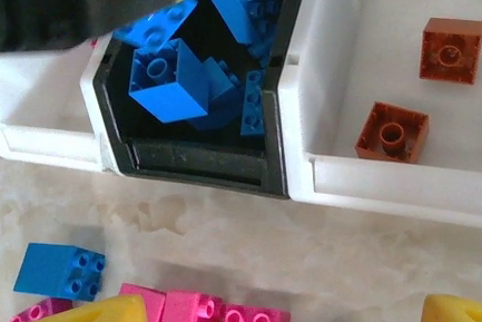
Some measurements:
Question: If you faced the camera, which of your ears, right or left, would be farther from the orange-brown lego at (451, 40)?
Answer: right

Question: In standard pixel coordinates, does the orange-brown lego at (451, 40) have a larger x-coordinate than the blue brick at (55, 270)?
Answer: yes

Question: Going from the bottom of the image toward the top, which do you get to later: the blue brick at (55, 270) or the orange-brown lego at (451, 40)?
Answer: the orange-brown lego

